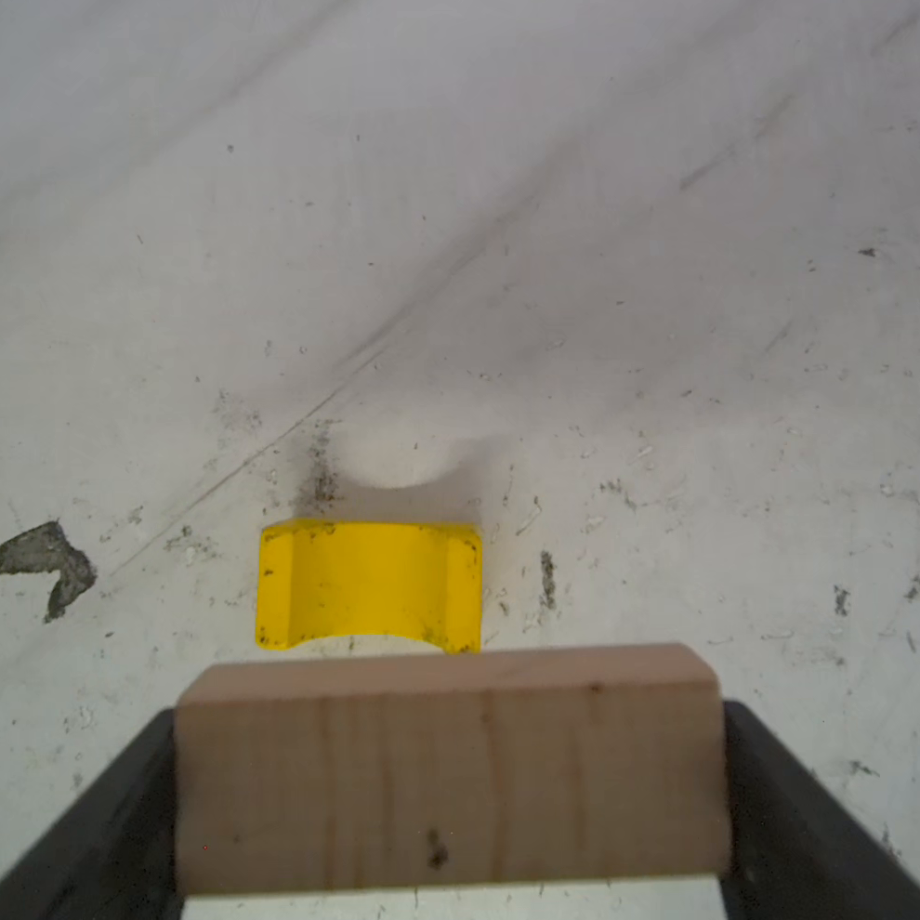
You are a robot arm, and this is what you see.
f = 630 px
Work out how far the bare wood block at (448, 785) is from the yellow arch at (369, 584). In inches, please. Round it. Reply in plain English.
A straight line from the bare wood block to the yellow arch would be 4in long.
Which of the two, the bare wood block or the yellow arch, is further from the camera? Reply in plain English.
Between the bare wood block and the yellow arch, the object deeper in the scene is the yellow arch.
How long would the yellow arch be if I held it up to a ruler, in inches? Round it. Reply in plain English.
Measured along its longest side, the yellow arch is about 2in.
